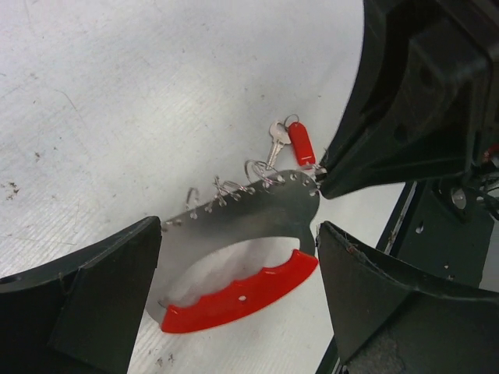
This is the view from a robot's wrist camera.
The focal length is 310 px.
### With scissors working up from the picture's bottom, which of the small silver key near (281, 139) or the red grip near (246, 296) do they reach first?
the red grip

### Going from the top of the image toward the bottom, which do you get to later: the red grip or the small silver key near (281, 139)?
the red grip

